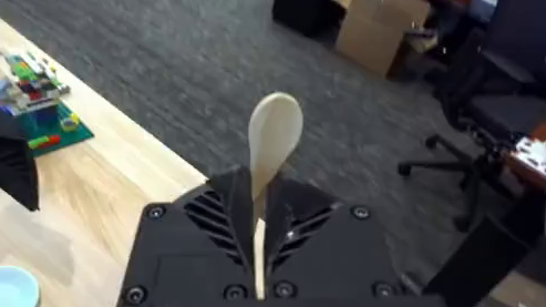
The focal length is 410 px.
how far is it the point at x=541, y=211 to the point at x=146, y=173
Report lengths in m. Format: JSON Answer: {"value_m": 1.06}
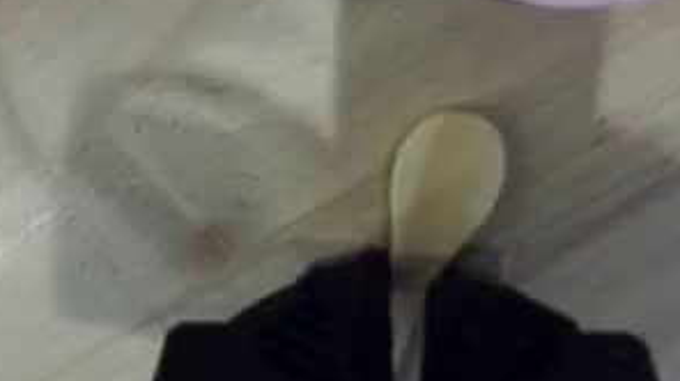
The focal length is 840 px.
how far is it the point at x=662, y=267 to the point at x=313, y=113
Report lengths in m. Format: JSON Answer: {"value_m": 0.09}
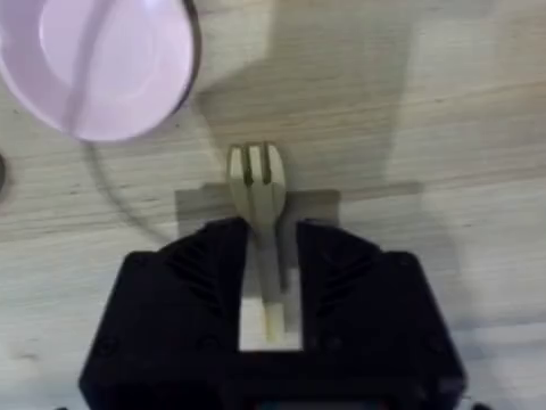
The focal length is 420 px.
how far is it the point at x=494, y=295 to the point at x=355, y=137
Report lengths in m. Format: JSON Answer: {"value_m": 0.12}
